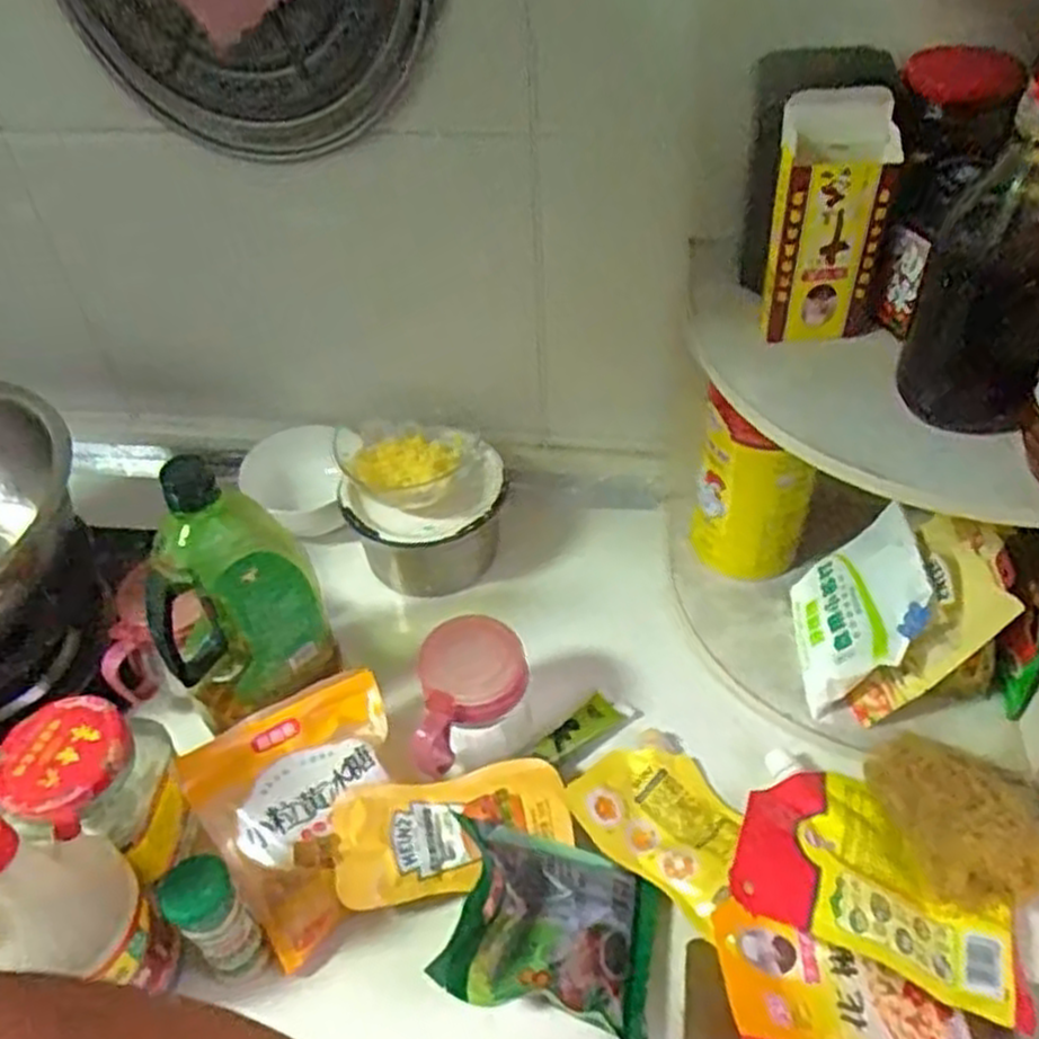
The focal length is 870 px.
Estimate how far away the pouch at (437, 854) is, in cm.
61.9
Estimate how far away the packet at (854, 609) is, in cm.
68.8
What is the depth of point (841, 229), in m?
0.503
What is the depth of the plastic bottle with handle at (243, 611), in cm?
63.5
